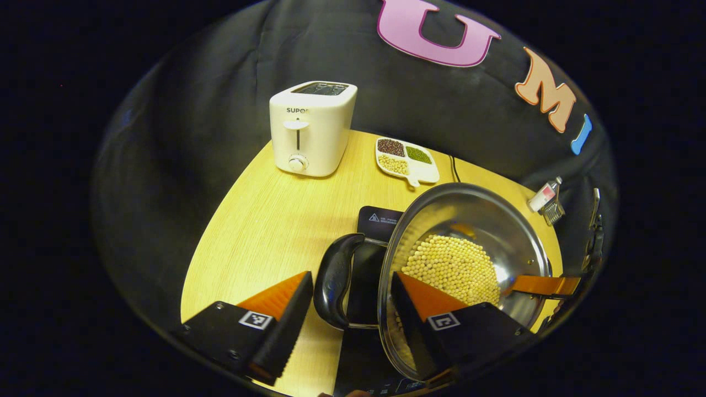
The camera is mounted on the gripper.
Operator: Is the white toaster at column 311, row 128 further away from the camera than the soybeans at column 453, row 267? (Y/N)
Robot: Y
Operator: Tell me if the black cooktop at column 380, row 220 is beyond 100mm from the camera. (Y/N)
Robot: Y
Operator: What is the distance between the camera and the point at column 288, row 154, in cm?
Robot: Maybe 25.8cm.
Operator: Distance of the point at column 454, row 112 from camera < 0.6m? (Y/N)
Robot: Y
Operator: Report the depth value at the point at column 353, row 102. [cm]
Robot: Close to 29.0cm.
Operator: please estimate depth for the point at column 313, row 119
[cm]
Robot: I'd say 21.0cm.
